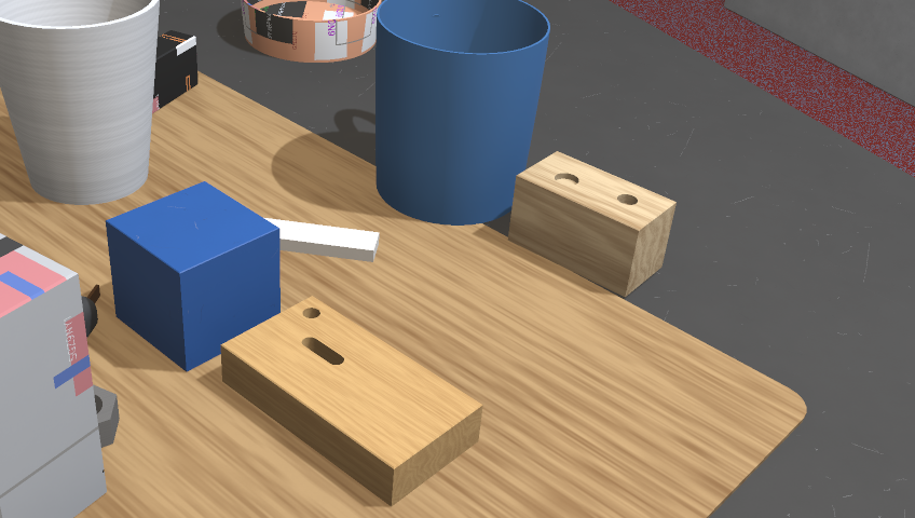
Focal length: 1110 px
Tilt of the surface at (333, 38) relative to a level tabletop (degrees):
86
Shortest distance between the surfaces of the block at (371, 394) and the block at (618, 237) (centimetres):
13
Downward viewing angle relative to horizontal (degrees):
34
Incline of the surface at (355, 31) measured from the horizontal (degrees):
86
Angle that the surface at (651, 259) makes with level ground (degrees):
90
